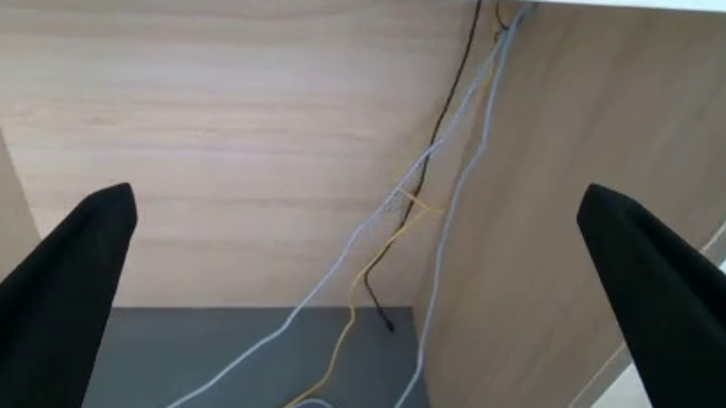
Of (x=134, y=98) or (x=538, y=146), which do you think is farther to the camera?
(x=134, y=98)

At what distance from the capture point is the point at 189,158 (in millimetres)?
908

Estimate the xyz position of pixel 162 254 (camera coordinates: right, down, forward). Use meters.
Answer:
(-0.373, 0.096, 1.055)

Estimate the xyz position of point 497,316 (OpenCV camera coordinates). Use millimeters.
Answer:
(184, 160, 834)

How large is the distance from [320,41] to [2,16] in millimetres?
404

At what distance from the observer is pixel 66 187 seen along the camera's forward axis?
920mm

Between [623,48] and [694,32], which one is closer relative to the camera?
[694,32]

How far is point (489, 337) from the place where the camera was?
858mm

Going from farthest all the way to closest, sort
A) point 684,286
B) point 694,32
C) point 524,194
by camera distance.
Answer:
point 524,194
point 694,32
point 684,286

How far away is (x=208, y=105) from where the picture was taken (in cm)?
84.8

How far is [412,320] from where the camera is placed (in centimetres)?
120.2

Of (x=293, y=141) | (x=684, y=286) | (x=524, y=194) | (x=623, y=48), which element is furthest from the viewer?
(x=293, y=141)

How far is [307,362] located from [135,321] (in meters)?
0.35

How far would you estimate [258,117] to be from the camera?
0.87m

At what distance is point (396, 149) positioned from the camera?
942 millimetres

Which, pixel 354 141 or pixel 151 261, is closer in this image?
pixel 354 141

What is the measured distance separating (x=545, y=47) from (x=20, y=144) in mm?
747

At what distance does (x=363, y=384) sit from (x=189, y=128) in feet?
1.89

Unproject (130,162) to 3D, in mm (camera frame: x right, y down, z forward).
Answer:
(-368, -64, 900)

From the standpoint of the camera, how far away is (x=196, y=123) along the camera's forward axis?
86.5 centimetres

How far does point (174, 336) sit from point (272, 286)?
0.21m

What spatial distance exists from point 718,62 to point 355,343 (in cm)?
83.2

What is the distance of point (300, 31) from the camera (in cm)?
78.4
